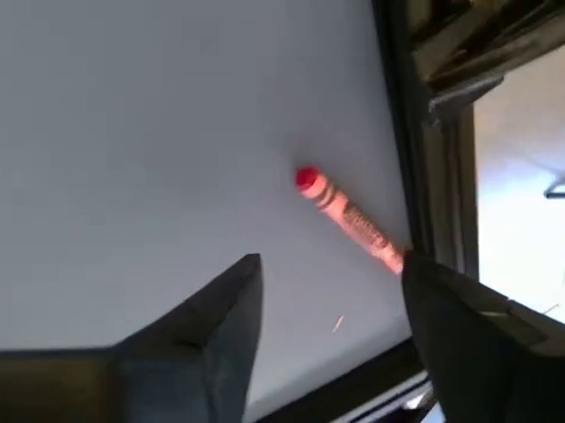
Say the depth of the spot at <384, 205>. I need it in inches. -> around 5.9in
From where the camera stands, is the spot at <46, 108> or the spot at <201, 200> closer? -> the spot at <46, 108>
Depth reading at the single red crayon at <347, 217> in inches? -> around 5.6in
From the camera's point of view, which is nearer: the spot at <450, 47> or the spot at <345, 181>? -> the spot at <450, 47>
